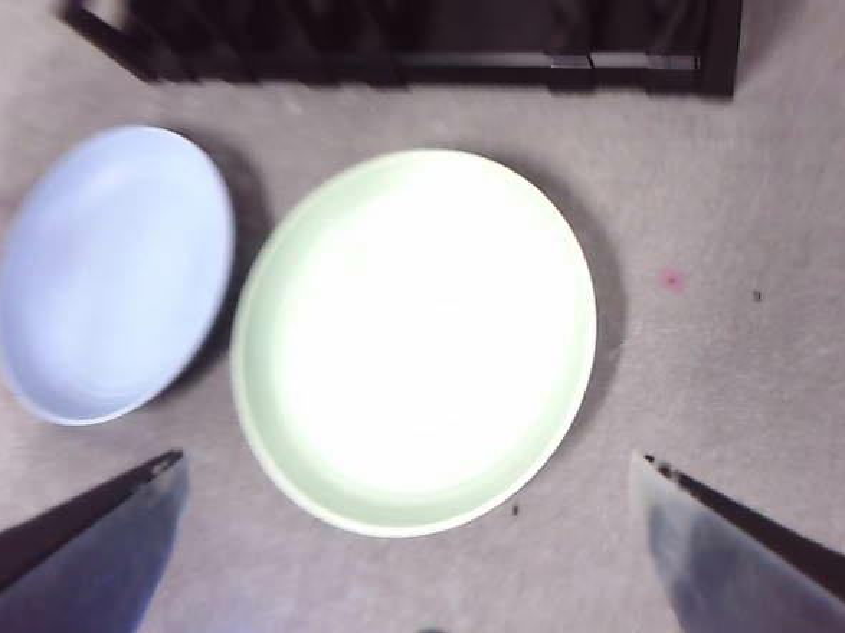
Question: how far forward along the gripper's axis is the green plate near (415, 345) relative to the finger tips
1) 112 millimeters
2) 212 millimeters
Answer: 2

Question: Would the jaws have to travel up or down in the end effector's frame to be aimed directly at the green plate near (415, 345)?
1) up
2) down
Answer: 2

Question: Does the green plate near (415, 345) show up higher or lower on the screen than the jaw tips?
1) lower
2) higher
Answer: 2

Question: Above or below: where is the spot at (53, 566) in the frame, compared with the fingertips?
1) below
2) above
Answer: 1

